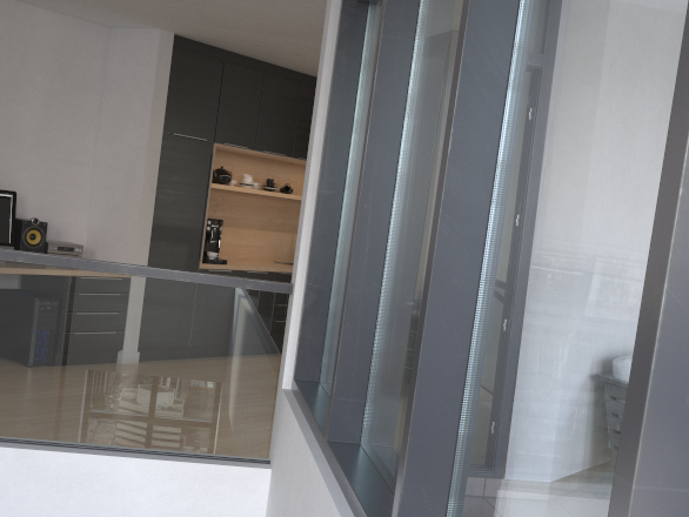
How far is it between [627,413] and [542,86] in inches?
42.5

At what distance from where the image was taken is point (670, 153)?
131cm

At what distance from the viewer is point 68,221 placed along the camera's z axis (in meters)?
8.70

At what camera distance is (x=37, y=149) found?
27.5 feet

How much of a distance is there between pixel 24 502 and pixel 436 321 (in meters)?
3.09

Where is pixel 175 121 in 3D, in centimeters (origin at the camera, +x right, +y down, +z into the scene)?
(-138, -112, 869)

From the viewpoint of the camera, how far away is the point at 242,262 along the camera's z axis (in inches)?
395

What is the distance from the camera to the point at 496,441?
2242 millimetres

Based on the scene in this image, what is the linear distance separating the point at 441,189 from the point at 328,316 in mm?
2511

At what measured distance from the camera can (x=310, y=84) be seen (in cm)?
1008

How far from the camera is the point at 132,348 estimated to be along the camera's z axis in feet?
16.4

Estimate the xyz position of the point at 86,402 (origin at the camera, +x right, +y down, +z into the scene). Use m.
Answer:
(-1.22, 0.68, 5.00)

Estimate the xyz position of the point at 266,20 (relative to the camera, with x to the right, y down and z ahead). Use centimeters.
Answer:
(-53, -164, 730)

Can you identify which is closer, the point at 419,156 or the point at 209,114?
the point at 419,156

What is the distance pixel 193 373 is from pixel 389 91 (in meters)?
1.98

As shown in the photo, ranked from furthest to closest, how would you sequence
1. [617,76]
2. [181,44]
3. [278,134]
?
1. [278,134]
2. [181,44]
3. [617,76]

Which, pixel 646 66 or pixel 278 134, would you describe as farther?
pixel 278 134

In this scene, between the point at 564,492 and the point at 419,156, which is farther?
the point at 419,156

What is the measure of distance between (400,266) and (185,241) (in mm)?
5680

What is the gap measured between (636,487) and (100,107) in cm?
804

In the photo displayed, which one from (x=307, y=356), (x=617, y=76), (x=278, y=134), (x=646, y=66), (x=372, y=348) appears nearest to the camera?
(x=646, y=66)

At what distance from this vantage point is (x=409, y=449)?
2522mm

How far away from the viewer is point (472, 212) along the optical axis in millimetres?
2504
